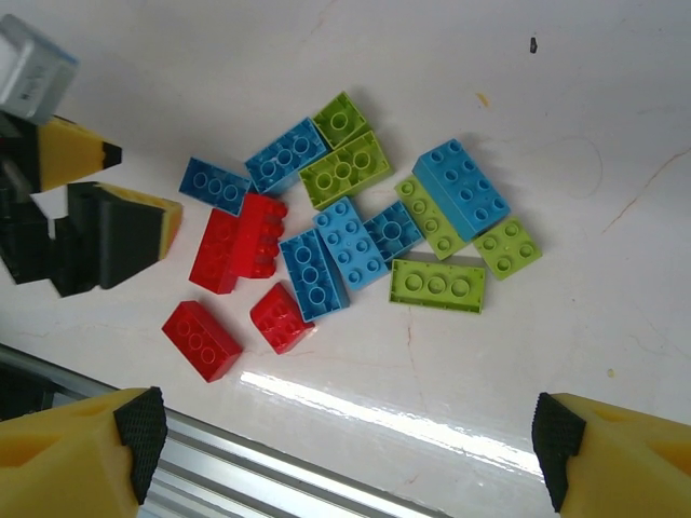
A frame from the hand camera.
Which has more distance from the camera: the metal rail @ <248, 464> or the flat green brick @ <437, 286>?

The metal rail.

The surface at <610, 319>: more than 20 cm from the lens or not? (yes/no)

Yes.

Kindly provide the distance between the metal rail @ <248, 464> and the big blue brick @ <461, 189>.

27.7 cm.

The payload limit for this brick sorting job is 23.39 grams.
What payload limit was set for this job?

The payload limit is 23.39 grams.

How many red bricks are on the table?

Four red bricks

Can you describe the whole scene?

Red, blue and green toy bricks lie close together on a pale, scuffed surface, some of them with their hollow undersides facing up. Yellow and black gripper parts come into view at the left and in the lower corners. A metal rail runs along the lower left edge, and a bright reflection shines on the surface near it.

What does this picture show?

It shows a group of colourful toy building bricks on a pale surface, with robot gripper parts around the edges.

